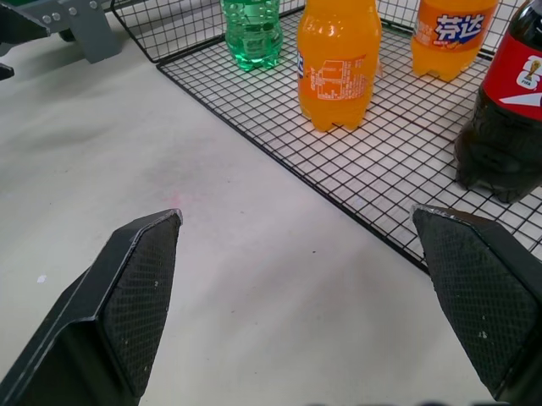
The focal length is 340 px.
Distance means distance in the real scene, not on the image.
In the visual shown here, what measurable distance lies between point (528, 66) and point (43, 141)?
0.37m

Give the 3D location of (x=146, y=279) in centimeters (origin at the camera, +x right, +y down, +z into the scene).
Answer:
(-2.7, 1.7, 7.3)

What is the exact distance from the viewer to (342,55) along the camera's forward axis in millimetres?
229

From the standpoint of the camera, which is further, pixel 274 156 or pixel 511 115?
pixel 274 156

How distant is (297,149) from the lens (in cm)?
27.4

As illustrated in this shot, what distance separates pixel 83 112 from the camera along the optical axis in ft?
1.12

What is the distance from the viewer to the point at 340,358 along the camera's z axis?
16.7 centimetres

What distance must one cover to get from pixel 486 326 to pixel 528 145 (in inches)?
6.39

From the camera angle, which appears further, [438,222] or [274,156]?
[274,156]

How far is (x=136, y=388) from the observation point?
0.07 meters

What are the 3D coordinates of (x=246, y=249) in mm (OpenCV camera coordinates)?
(-13, 30, 217)

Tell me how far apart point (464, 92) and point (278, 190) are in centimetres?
20.9

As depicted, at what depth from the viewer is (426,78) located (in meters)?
0.33

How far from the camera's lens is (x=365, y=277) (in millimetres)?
194

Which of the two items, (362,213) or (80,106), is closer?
(362,213)

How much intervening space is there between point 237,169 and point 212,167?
21 mm

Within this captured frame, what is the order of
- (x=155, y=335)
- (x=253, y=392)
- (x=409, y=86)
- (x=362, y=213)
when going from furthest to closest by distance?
(x=409, y=86) > (x=362, y=213) > (x=253, y=392) > (x=155, y=335)

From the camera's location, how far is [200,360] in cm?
17.1

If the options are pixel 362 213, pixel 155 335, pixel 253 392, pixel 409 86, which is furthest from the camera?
pixel 409 86

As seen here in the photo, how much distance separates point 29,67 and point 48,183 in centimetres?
24.2

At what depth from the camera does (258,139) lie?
28.7 cm

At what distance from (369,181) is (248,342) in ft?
0.47

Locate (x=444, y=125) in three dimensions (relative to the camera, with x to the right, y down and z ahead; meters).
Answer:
(0.153, -0.066, 0.283)
